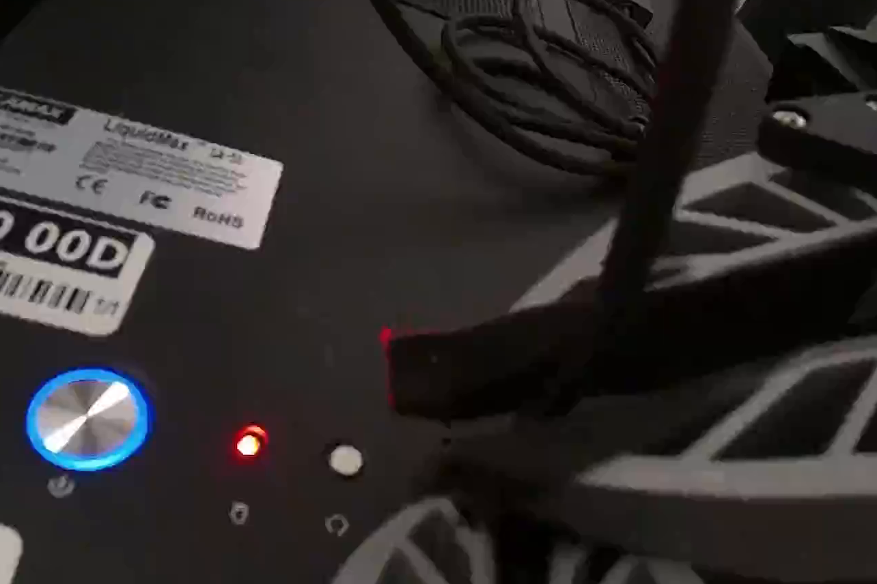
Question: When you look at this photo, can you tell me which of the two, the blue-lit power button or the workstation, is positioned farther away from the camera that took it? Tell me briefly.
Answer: The workstation lies farther out.

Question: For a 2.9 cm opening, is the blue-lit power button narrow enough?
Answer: yes

